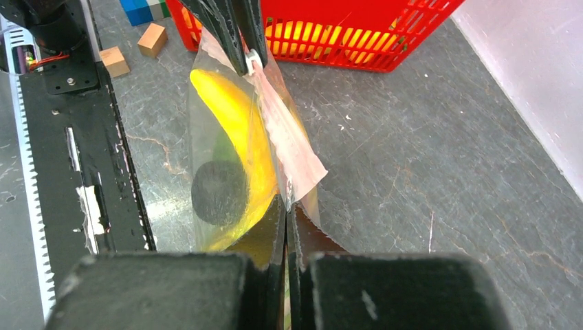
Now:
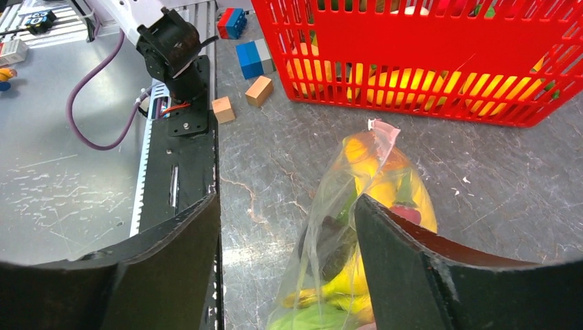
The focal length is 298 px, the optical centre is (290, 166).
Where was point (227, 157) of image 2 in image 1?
[129, 114]
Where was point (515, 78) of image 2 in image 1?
[379, 33]
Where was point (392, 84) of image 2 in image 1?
[286, 36]
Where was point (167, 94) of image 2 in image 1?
[30, 42]
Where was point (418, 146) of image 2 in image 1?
[310, 91]
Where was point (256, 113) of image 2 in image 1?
[153, 65]
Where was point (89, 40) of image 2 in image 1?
out of view
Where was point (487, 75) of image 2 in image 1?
[360, 30]
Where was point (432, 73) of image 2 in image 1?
[319, 27]
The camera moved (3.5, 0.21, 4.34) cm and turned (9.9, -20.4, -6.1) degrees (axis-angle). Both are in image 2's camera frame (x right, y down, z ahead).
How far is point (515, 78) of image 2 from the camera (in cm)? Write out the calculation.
In image 1: (379, 33)
Lens distortion: small
Without the rotation = (379, 33) rotated by (-9.9, 20.4, 6.1) degrees = (518, 89)
Shift in y = 89 - 78 = 11 px
Pixels from centre = 89 - 166 = -77 px
Depth = (focal length * move down - pixels from centre * move ahead) / shift = (298 * 0.21 - (-77) * 4.34) / 11 = (62.58 - (-334.18)) / 11 = 396.76 / 11 = 36.1 cm
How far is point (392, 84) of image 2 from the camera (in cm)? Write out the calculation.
In image 1: (286, 36)
Lens distortion: small
Without the rotation = (286, 36) rotated by (-9.9, 20.4, 6.1) degrees = (405, 93)
Shift in x = 405 - 392 = 13 px
Pixels from centre = 405 - 290 = 115 px
Depth = (focal length * move right - pixels from centre * move ahead) / shift = (298 * 3.5 - 115 * 4.34) / 13 = (1043 - 499.1) / 13 = 543.9 / 13 = 41.8 cm
